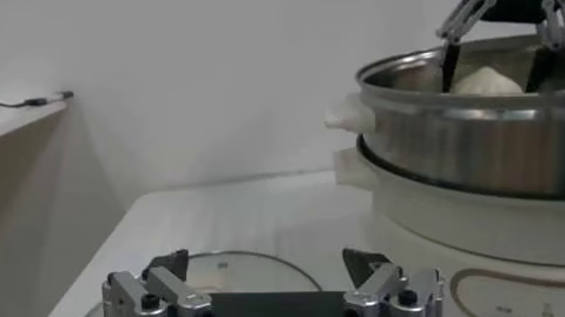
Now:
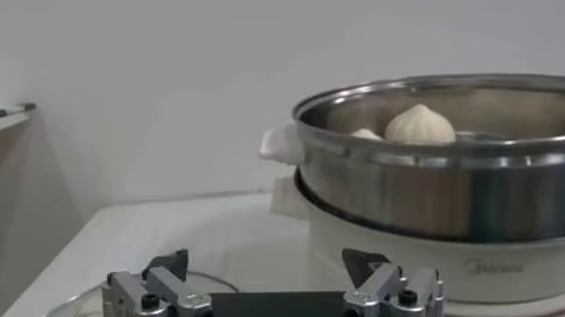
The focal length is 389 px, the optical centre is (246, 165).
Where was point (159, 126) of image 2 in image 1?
[197, 108]
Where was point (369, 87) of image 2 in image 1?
[432, 53]
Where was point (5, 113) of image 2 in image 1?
[45, 102]
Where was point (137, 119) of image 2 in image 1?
[174, 102]
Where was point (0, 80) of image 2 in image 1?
[37, 69]
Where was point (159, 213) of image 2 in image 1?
[201, 196]
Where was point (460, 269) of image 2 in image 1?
[564, 230]
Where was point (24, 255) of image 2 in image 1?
[66, 243]
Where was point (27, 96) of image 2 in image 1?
[64, 83]
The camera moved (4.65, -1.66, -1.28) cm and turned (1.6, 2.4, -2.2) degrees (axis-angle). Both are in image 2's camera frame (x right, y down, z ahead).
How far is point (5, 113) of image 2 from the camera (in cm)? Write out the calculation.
Match in image 1: (45, 102)
Lens distortion: small
With the camera's turn undone = (45, 102) rotated by (-1.6, -2.4, 2.2) degrees = (27, 104)
Disparity in x = 27 − 5 = 22 px
Pixels from centre = 27 − 246 = -219 px
Depth = (focal length × move right − pixels from centre × move ahead) / disparity = (389 × 4.65 − (-219) × (-1.28)) / 22 = (1808.85 − 280.32) / 22 = 1528.53 / 22 = 69.5 cm
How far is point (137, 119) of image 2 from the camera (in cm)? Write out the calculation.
Match in image 1: (174, 102)
Lens distortion: small
With the camera's turn undone = (174, 102) rotated by (-1.6, -2.4, 2.2) degrees = (160, 110)
Disparity in x = 160 − 137 = 23 px
Pixels from centre = 160 − 246 = -86 px
Depth = (focal length × move right − pixels from centre × move ahead) / disparity = (389 × 4.65 − (-86) × (-1.28)) / 23 = (1808.85 − 110.08) / 23 = 1698.77 / 23 = 73.9 cm
